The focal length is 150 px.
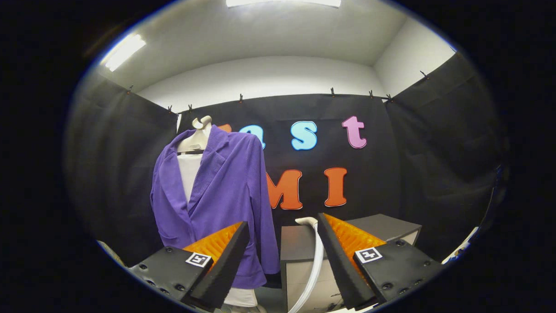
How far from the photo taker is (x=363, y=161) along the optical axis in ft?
3.300

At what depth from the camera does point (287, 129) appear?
1.143 metres

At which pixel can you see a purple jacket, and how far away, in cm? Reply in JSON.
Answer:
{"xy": [221, 192], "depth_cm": 39.1}

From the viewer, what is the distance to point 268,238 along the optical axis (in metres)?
0.385

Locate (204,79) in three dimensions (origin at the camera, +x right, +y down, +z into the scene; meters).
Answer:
(-1.194, -1.438, 1.901)

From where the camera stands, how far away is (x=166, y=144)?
1116mm

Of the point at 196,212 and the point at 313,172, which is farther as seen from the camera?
the point at 313,172

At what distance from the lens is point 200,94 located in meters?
1.820

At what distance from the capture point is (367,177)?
0.975m

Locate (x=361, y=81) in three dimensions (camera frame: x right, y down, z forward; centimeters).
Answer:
(123.9, -131.4, 173.5)

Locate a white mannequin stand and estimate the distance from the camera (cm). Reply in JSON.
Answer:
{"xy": [196, 139], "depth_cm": 48.0}

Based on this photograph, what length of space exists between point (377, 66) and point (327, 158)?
2.258 m

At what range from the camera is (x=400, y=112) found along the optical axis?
955 mm

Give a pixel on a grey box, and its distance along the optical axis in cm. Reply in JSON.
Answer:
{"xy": [299, 246], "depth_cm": 42.3}

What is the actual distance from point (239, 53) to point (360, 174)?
8.489 feet

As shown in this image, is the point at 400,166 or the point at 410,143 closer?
the point at 410,143

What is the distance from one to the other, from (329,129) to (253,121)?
0.610 meters

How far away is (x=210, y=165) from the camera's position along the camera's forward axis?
1.369ft

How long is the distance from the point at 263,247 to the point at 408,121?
141.1 cm

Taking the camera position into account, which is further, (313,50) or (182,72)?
(182,72)
